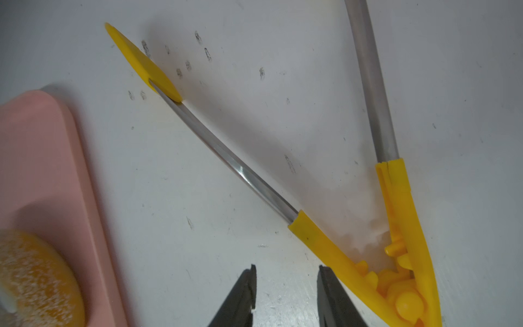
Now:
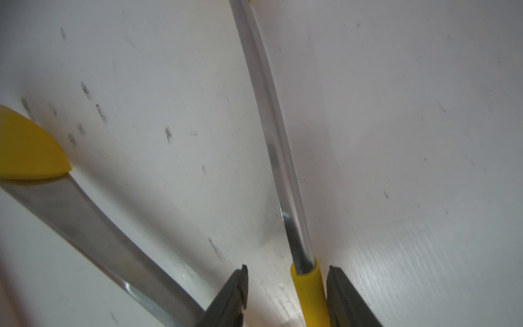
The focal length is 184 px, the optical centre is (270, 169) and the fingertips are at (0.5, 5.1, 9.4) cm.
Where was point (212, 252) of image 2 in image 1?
[287, 168]
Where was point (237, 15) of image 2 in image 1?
out of view
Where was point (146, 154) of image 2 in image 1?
[240, 87]
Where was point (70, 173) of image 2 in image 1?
[183, 103]
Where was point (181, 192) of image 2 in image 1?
[266, 118]
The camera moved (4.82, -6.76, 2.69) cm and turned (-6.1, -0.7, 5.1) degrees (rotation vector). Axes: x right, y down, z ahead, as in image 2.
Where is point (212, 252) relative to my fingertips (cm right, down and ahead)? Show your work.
Match in image 1: (287, 168)
Lens distortion: small
Without the rotation = (287, 168) rotated by (6.1, 0.7, -5.1) degrees = (288, 147)
Parallax in y = 147 − 252 = -105 px
Pixels from centre = 147 − 169 = -22 px
Depth = (focal length × move down − pixels from centre × move ahead) ÷ parallax = (184 × (-6.76) − (-22) × 2.69) ÷ (-105) = (-1243.84 − (-59.18)) ÷ (-105) = -1184.66 ÷ (-105) = 11.3 cm
Right of the camera ≈ -3.6 cm
Down from the camera ≈ 4.7 cm
Offset = (right, down, depth) − fingertips = (-3.6, 4.7, 11.3) − (0.5, 5.1, 9.4) = (-4.1, -0.4, 1.9) cm
Is that point where the fingertips would close? no
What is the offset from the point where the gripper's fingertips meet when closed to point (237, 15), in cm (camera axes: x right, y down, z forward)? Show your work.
Match in image 1: out of view, so can't triangulate
Estimated depth ≈ 9.8 cm
Right of the camera ≈ -1.8 cm
Down from the camera ≈ -7.7 cm
Offset = (right, down, depth) − fingertips = (-1.8, -7.7, 9.8) − (0.5, 5.1, 9.4) = (-2.3, -12.8, 0.4) cm
Is that point where the fingertips would close? no
